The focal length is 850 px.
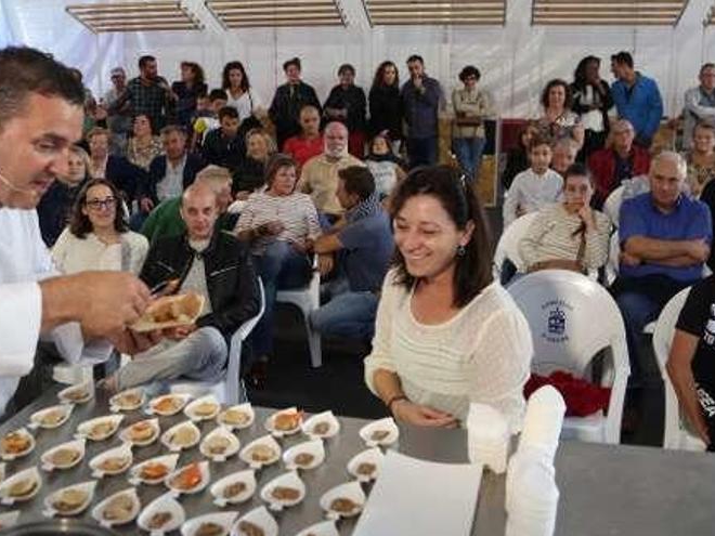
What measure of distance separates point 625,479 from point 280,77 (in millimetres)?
10450

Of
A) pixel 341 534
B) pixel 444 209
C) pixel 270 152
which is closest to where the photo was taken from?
pixel 341 534

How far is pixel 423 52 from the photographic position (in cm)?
1095

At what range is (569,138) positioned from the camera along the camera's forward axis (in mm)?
6723

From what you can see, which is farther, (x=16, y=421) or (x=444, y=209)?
(x=444, y=209)

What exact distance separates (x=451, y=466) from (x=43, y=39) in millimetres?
11395

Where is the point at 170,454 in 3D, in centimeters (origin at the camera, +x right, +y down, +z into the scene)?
(-36, 36, 165)

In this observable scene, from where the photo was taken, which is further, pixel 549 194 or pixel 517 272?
pixel 549 194

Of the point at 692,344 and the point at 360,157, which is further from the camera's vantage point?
the point at 360,157

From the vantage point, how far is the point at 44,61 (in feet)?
4.67

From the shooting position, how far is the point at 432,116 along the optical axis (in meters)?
9.46

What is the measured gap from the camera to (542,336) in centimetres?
332

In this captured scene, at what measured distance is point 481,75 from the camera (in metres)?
10.9

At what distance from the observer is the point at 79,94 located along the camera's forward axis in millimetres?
1470

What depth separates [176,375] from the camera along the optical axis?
3166 mm

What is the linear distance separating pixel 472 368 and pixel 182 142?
4858 mm

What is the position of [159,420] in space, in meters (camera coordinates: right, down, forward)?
(-0.42, 0.32, 1.80)

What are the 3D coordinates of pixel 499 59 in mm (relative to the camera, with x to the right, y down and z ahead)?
(1790, -2632, 10835)

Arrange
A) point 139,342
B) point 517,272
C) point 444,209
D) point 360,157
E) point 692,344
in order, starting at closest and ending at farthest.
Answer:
1. point 139,342
2. point 444,209
3. point 692,344
4. point 517,272
5. point 360,157

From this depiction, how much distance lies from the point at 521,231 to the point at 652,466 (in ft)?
10.7

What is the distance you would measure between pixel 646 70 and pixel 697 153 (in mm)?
5387

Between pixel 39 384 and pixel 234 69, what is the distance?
23.8 ft

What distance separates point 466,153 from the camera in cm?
954
